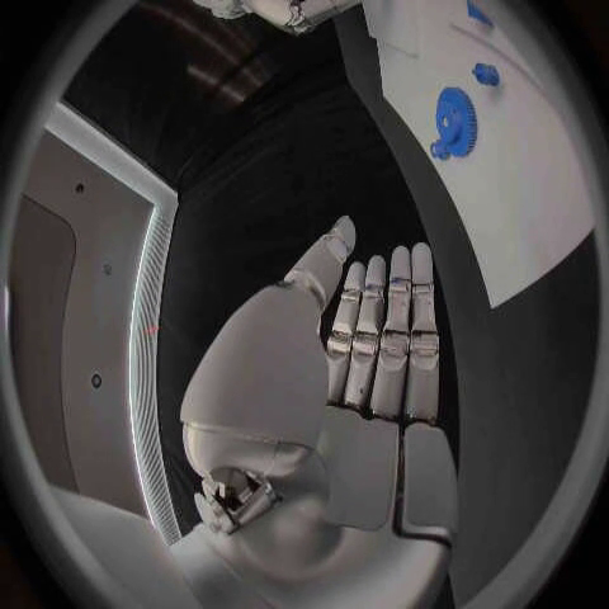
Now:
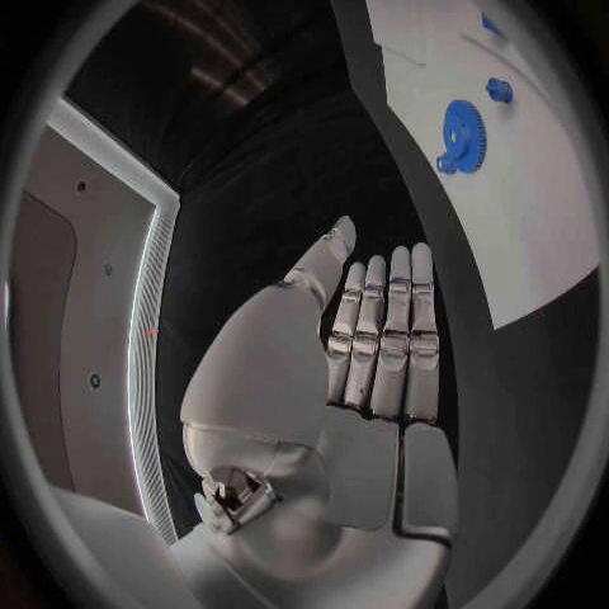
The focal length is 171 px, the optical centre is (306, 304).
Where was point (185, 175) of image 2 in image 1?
[183, 173]
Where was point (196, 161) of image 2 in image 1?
[193, 159]
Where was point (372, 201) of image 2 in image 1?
[370, 194]
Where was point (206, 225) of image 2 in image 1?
[204, 222]
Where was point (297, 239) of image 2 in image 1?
[296, 233]
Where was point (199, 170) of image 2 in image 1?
[197, 168]
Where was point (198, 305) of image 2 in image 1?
[198, 302]
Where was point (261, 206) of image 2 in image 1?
[260, 201]
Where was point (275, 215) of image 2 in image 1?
[274, 210]
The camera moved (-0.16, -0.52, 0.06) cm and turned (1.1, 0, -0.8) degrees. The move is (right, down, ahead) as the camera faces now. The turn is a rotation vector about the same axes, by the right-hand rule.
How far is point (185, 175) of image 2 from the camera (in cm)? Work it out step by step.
Same point in image 1: (183, 173)
Lens distortion: too large to triangulate
Depth ~ 115.5 cm
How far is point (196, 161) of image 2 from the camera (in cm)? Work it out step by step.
Same point in image 1: (193, 159)
Lens distortion: too large to triangulate
Depth ~ 107.6 cm
